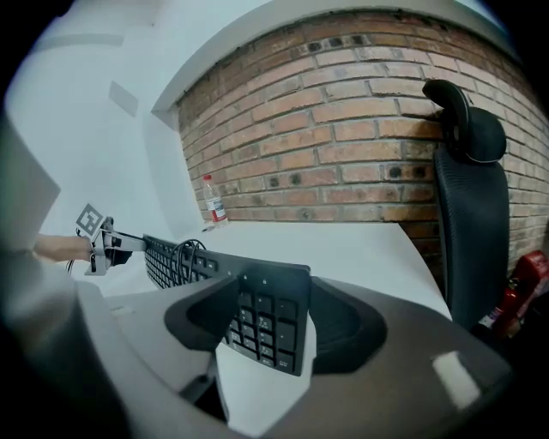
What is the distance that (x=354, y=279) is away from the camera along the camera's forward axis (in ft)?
0.612

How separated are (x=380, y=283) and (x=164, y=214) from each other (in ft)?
2.700

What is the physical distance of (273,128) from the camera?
1.194ft

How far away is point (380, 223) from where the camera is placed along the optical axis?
323 mm

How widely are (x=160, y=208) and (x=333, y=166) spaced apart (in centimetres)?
75.6

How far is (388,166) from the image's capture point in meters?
0.268

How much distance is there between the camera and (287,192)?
1.399ft

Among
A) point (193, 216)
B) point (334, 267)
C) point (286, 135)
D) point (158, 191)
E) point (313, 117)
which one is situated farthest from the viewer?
point (193, 216)

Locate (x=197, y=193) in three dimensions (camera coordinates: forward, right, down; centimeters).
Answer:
(65.1, -42.1, -12.4)

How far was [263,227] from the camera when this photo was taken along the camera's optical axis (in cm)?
46.5

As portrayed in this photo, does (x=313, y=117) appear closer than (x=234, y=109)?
Yes

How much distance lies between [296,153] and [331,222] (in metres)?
0.241

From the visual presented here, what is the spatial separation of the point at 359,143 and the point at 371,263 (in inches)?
11.67

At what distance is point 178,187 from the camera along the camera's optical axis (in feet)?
1.953

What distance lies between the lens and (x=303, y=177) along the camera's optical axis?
0.385 m

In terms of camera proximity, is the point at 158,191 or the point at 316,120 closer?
the point at 316,120

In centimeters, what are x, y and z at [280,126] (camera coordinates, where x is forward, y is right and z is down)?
(35.3, 2.1, -27.5)
